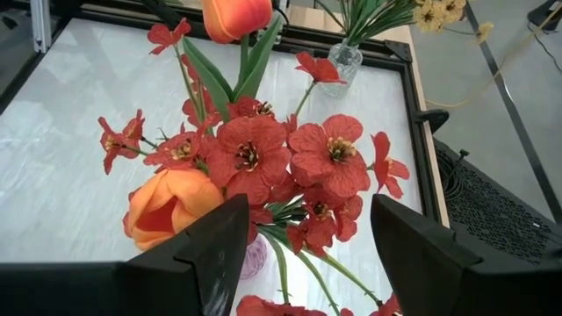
If a sensor reports each object's distance from the lens in meters, which reading would be higher, the green leaf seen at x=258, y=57 or the pink vase? Answer: The pink vase.
Would a small rightward step of the gripper, as seen by the wrist camera, shrink its side-to-side gap to the pink vase? Answer: No.
Pulled directly away from the camera, would the pink vase lead the way ahead of the green leaf? Answer: Yes.
Suppose the pink vase is slid to the right in the camera's view while the gripper stays still. Relative to the gripper, is the pink vase moving toward it or away from it? Answer: Toward it.
